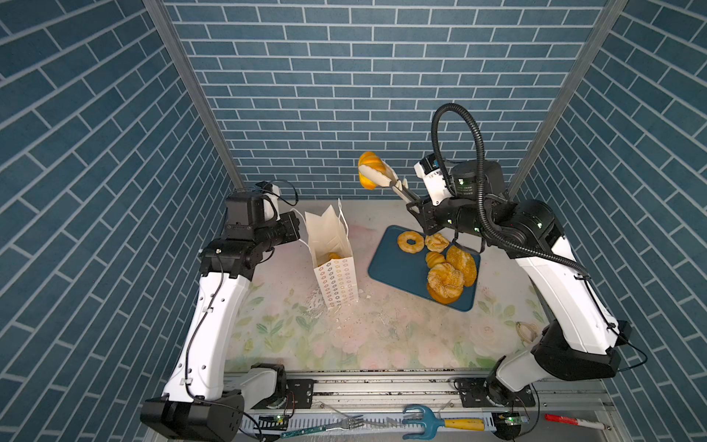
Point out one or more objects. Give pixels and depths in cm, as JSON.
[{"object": "large sugared twisted bun", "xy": [445, 283], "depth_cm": 91.7}]
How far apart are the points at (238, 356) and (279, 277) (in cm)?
27.8
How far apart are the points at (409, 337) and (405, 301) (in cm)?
12.5
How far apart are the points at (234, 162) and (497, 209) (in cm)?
105.5
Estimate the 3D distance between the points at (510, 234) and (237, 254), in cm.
42.7
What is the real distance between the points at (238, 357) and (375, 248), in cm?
58.3
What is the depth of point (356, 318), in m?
0.90
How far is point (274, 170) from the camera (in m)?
1.15
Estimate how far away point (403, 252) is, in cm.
104.9
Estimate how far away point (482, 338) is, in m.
0.86
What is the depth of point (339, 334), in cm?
86.6
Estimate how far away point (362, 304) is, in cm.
92.8
